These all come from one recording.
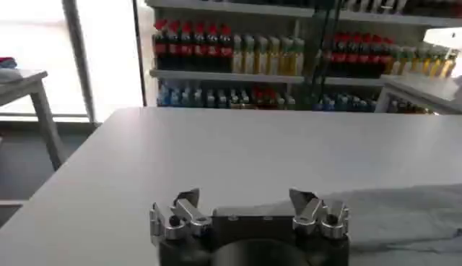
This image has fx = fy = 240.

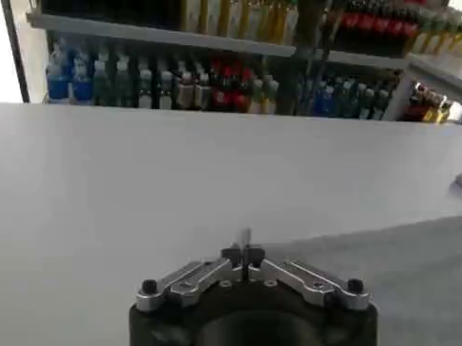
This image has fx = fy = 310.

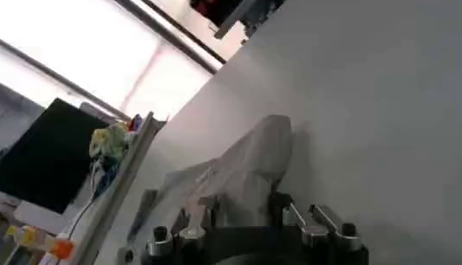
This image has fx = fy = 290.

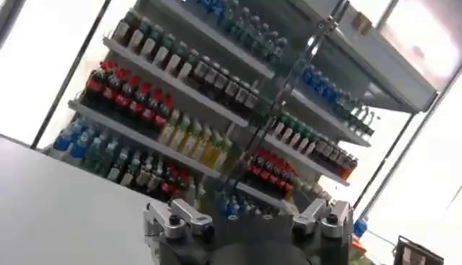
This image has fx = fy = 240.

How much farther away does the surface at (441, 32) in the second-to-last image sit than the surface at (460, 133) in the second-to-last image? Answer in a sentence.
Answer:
The depth offset of the surface at (441, 32) in the second-to-last image relative to the surface at (460, 133) in the second-to-last image is 1.7 inches.
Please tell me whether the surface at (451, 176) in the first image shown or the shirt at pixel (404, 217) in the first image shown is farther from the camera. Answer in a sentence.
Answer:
Of the surface at (451, 176) in the first image shown and the shirt at pixel (404, 217) in the first image shown, the more remote from the camera is the surface at (451, 176) in the first image shown.
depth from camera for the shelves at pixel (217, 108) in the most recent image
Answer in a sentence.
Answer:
Relative to the camera, the shelves at pixel (217, 108) in the most recent image sits at a depth of 54.7 inches.
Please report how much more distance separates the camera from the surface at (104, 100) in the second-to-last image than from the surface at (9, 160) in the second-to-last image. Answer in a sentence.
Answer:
Relative to the surface at (9, 160) in the second-to-last image, the surface at (104, 100) in the second-to-last image is further back by 65.3 inches.
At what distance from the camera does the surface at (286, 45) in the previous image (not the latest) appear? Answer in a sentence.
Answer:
In camera coordinates, the surface at (286, 45) in the previous image (not the latest) has a depth of 15.1 inches.
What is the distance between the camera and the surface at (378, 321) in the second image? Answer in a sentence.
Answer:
Looking through the camera, the surface at (378, 321) in the second image is about 8.3 inches away.
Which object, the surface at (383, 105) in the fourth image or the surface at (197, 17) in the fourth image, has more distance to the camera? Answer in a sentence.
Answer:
Between the surface at (383, 105) in the fourth image and the surface at (197, 17) in the fourth image, the one lying at greater depth is the surface at (383, 105) in the fourth image.
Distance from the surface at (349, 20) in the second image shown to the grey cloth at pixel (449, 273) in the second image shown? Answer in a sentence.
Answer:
The real-world distance between the grey cloth at pixel (449, 273) in the second image shown and the surface at (349, 20) in the second image shown is approximately 46.7 inches.
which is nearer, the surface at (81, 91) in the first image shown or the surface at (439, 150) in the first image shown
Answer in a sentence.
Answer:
Of the surface at (439, 150) in the first image shown and the surface at (81, 91) in the first image shown, the one nearer the lens is the surface at (439, 150) in the first image shown.
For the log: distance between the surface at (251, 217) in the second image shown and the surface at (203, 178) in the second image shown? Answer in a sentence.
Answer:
The surface at (251, 217) in the second image shown and the surface at (203, 178) in the second image shown are 2.6 inches apart.
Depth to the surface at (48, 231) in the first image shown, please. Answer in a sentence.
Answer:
The surface at (48, 231) in the first image shown lies at roughly 11.2 inches from the camera.
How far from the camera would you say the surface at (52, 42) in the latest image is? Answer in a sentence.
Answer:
Along the camera's viewing axis, the surface at (52, 42) in the latest image is 64.0 inches out.
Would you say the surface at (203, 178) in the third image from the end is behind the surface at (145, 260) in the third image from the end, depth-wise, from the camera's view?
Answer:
yes
